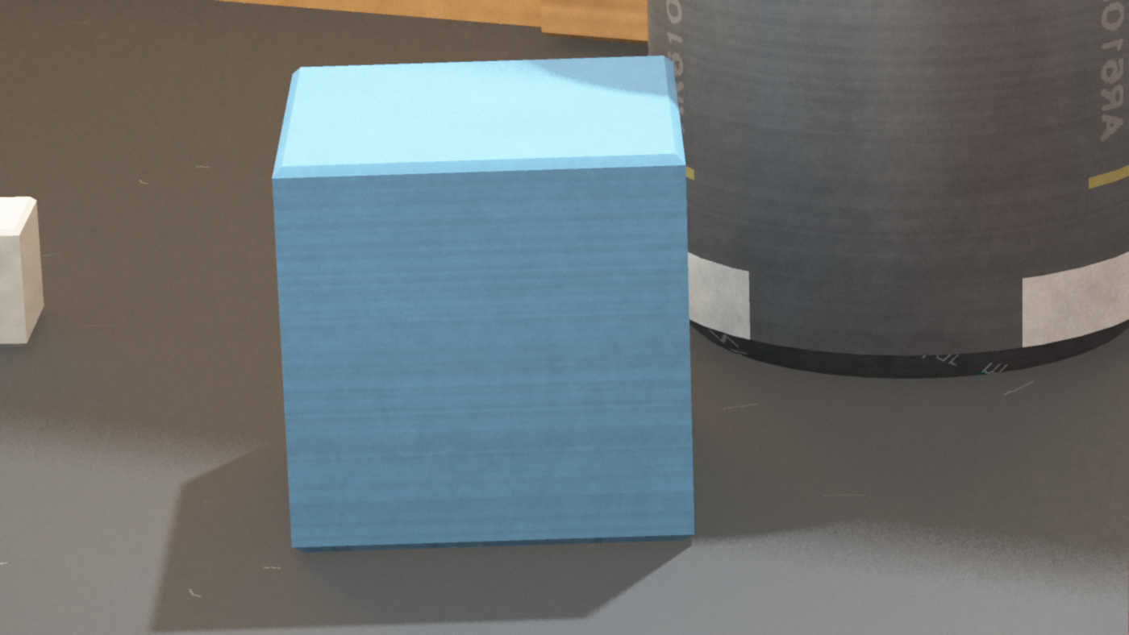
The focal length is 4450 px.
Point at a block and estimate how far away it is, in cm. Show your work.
Location: (485, 305)
Endpoints: (279, 310), (688, 297)
Size in pixels = sqrt((688 - 279)**2 + (310 - 297)**2) = 409 px
Physical size ~ 5.9 cm
Distance from the camera = focal length * physical size / size in pixels = 4450 * 5.9 / 409 = 64.2 cm
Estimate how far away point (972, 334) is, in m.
0.72
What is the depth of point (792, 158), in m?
0.72
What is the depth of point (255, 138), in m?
0.88
